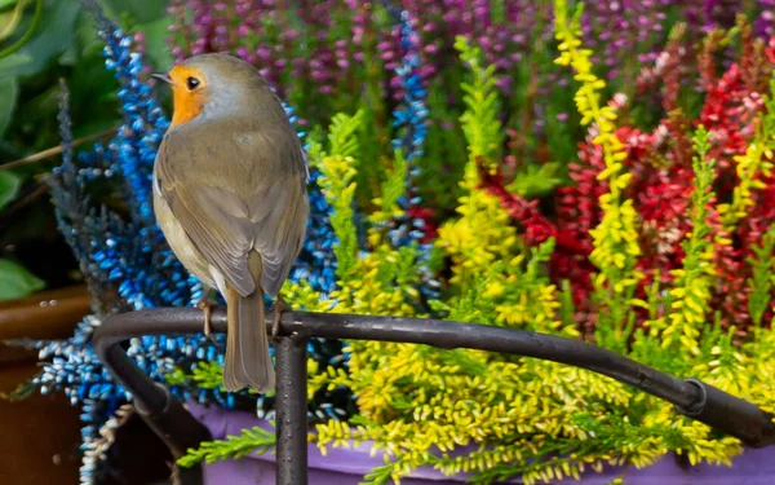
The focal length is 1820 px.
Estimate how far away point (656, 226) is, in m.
0.700
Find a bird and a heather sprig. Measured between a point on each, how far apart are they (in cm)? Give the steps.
Bird: at (231, 201), depth ≈ 67.2 cm
Heather sprig: at (692, 263), depth ≈ 66.3 cm
Difference in the image plane ≈ 17.0 cm
Depth difference = 67.2 - 66.3 = 0.9 cm
Straight-line distance = √(difference in the image plane² + depth difference²) = √(17.0² + 0.9²) = 17.0 cm
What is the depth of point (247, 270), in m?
0.653
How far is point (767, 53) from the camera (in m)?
0.714
